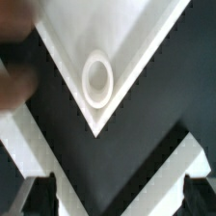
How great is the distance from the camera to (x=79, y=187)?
8.11 inches

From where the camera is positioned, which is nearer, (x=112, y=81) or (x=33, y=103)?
(x=112, y=81)

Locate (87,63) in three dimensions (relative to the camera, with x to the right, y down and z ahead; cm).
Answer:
(-2.3, -2.5, 15.6)

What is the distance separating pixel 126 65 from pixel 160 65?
0.041m

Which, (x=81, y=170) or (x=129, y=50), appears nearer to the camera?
(x=129, y=50)

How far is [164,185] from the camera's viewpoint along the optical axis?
0.187 meters

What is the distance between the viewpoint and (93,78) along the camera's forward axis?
18.4cm

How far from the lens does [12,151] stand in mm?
167

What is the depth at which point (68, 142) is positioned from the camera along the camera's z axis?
7.69 inches

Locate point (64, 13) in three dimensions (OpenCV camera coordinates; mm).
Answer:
(-51, -58, 170)

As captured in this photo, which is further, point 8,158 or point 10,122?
point 8,158

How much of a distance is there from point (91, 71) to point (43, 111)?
0.064m

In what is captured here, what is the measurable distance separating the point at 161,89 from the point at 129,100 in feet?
0.132

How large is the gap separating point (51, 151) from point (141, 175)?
4.68 inches

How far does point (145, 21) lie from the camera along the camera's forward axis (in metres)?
0.176

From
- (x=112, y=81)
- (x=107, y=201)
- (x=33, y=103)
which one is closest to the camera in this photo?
(x=112, y=81)

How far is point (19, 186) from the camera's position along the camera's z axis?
204 mm

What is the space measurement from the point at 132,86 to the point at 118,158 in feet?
0.189

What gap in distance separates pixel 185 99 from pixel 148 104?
0.048m

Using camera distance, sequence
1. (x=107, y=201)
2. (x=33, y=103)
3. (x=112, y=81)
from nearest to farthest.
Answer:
1. (x=112, y=81)
2. (x=33, y=103)
3. (x=107, y=201)

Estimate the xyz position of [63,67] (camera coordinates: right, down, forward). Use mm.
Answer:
(-44, -21, 146)

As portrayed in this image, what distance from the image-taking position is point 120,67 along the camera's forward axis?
7.22 inches

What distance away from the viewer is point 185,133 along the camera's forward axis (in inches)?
7.92
